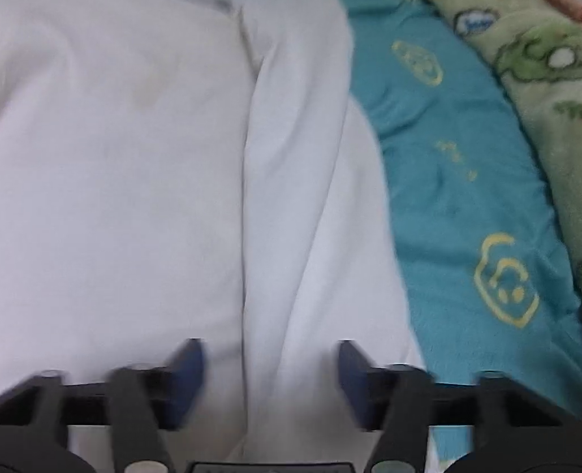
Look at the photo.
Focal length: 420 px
Which is closer to the camera if you compare the surface at (358, 124) and the surface at (207, 438)?
A. the surface at (358, 124)
B. the surface at (207, 438)

B

Which is closer to the camera if you compare the surface at (51, 114) and the surface at (559, 81)?
A. the surface at (51, 114)
B. the surface at (559, 81)

A

Which is closer to the camera if you compare the surface at (248, 183) and the surface at (539, 12)?
A. the surface at (539, 12)
B. the surface at (248, 183)

B

How far is the surface at (51, 114) away from the surface at (358, 124)?
A. 11.3 cm
B. 6.3 cm
C. 20.2 cm

C

Say how far the surface at (559, 81) is from the surface at (248, 183).
A. 32.3 cm
B. 48.0 cm

B

What is the true 3D distance from the surface at (292, 121) to the surface at (207, 438)?
A. 25.8 cm
B. 36.7 cm
C. 18.2 cm

C

What's the camera depth reading for the surface at (292, 121)?
A. 24.9 cm
B. 2.8 cm
C. 5.8 cm
D. 12.0 cm

A

